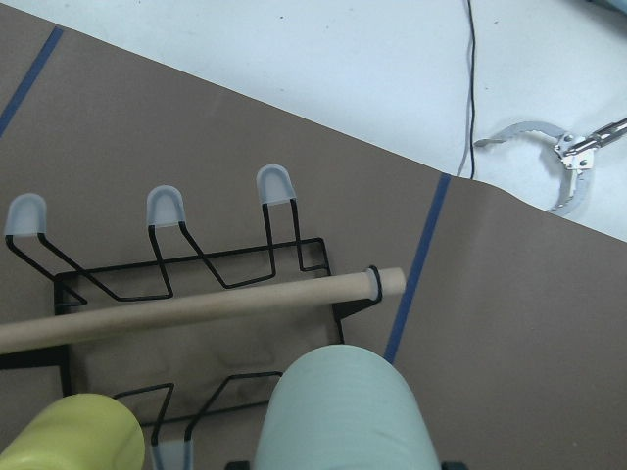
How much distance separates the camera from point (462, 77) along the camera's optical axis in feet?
1.867

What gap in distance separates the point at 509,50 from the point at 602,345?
0.381m

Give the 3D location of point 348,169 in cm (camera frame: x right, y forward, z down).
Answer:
(3.7, 48.9, -7.3)

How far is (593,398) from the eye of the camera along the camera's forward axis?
46.7cm

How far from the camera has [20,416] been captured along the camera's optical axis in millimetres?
395

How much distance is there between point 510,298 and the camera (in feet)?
1.575

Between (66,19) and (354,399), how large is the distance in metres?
0.550

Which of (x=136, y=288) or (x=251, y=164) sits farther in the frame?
(x=251, y=164)

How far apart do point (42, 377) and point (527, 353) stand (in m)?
0.465

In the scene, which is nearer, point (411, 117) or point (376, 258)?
point (376, 258)

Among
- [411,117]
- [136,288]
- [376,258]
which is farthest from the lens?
[411,117]

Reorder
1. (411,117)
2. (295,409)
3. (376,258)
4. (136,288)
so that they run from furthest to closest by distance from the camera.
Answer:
1. (411,117)
2. (376,258)
3. (136,288)
4. (295,409)

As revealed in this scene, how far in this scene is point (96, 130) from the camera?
18.20 inches

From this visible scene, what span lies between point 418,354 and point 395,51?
1.195 ft

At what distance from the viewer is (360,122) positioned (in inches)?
21.09

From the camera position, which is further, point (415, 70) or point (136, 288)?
point (415, 70)

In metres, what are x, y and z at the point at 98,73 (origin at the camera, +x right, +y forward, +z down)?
(-0.225, 0.475, -0.171)

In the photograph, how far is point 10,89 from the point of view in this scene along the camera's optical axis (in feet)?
1.501

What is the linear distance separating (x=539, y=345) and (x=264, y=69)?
1.412 ft

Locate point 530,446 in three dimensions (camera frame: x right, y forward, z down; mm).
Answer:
(213, 448, 206)

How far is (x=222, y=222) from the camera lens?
45.8cm

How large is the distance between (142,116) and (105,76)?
5.9cm

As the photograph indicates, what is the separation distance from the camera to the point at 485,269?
0.483m
